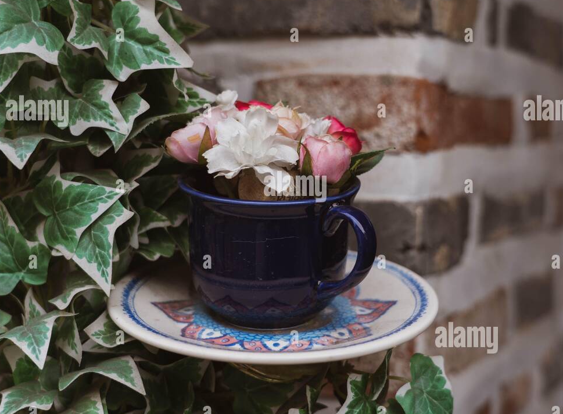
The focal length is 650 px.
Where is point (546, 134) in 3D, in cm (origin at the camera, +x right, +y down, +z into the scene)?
(35, -10, 85)

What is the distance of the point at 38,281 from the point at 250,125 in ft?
0.61

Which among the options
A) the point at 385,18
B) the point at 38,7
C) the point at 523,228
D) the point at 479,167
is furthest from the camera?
the point at 523,228

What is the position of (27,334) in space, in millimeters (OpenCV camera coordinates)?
(-171, 86, 437)

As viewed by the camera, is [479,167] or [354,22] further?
[479,167]

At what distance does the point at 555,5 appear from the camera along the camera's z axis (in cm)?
85

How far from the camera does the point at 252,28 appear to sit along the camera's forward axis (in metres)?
0.60

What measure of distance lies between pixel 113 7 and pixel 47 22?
45 millimetres

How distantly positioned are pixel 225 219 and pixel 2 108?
169mm

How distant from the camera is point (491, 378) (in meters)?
0.76

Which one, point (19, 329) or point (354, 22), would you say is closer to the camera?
point (19, 329)

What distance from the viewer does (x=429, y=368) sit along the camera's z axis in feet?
1.58

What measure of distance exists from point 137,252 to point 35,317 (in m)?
0.09

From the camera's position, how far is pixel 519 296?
0.81 metres

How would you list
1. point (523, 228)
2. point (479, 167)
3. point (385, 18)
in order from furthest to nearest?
point (523, 228) > point (479, 167) > point (385, 18)

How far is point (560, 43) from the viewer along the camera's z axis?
869 mm

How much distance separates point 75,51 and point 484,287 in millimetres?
494

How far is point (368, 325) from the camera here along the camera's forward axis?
46 cm

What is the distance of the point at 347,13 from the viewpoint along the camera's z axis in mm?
570

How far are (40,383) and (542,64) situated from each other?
0.69 m

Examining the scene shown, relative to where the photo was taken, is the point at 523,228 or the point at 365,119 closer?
the point at 365,119

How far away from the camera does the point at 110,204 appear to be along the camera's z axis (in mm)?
441

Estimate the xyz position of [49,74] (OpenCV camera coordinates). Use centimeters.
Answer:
(-17, -9, 46)
